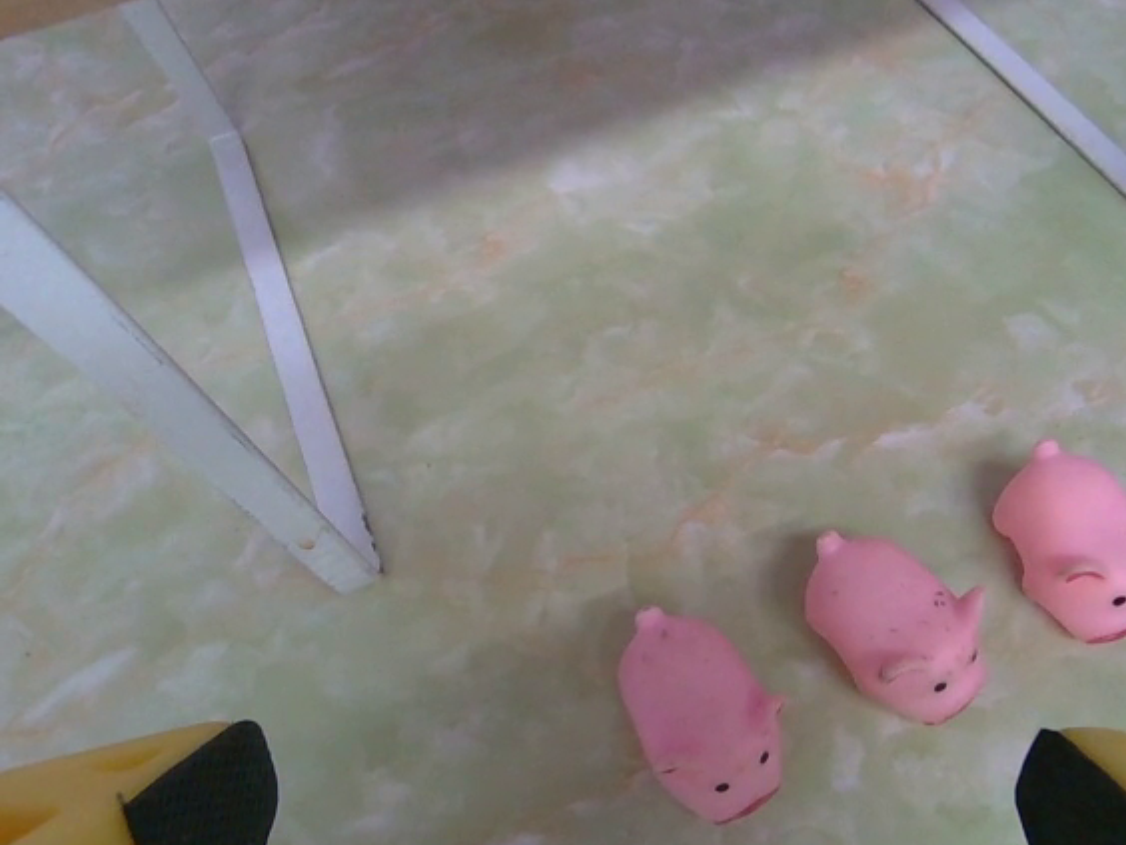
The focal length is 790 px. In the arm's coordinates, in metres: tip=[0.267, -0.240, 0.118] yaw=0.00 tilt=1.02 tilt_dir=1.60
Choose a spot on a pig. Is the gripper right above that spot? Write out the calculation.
Pig: at (699, 716)
Where the gripper would land: (662, 811)
Offset right in the image: about 0.009 m
Offset up in the image: about 0.017 m
Image right, in the arm's axes = (cos(yaw), sin(yaw)) = (cos(0.00), sin(0.00)) = (1.000, 0.000)
Image up, in the arm's axes = (-sin(yaw), cos(yaw)) = (0.000, 1.000)
Move = offset right * image right + offset up * image up = 0.009 * (1.000, 0.000) + 0.017 * (0.000, 1.000) = (0.009, 0.017) m
Goal = tip + move = (0.267, -0.240) + (0.009, 0.017) = (0.276, -0.223) m
Length of the move = sqrt(0.009^2 + 0.017^2) = 0.019 m
Lined up (within 0.02 m)? 0.019 < 0.02, so yes
